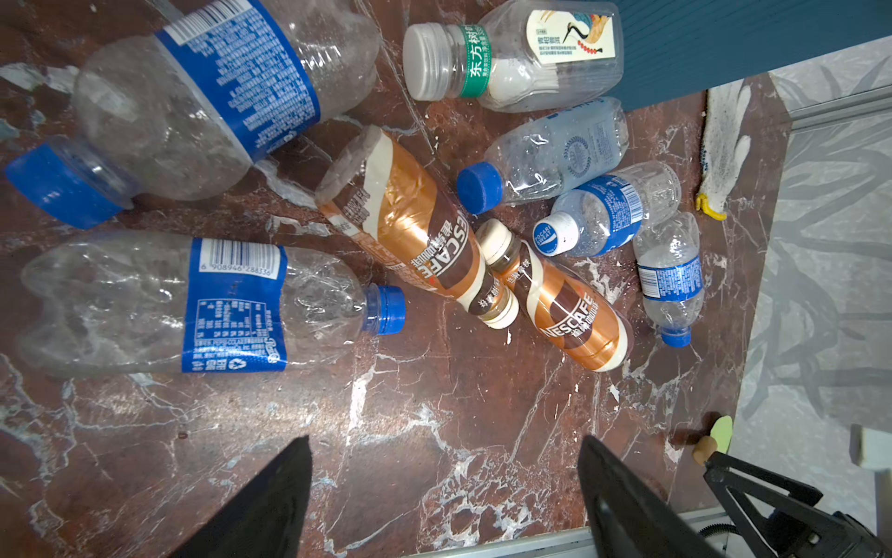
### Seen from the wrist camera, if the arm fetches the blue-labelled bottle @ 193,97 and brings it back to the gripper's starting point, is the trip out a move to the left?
Yes.

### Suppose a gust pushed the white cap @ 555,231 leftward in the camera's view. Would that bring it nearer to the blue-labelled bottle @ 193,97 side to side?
Yes.

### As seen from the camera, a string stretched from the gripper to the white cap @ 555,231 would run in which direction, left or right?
Right.

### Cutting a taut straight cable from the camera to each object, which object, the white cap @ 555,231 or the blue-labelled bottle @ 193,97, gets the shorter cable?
The blue-labelled bottle.

